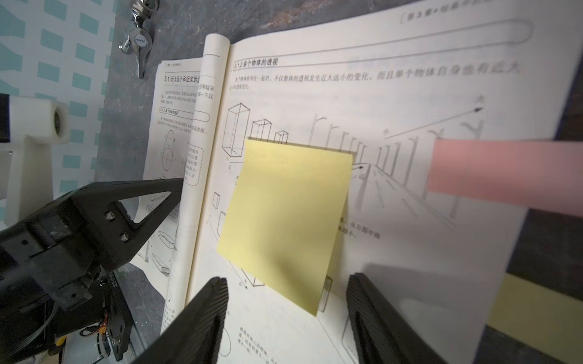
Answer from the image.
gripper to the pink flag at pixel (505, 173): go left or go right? Right
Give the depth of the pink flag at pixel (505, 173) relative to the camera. 7.5 cm
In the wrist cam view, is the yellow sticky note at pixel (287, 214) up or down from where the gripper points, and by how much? Up by 1.4 cm
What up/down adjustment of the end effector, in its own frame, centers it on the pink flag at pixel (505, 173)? Up by 5.5 cm
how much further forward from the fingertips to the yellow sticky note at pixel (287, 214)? 3.9 cm
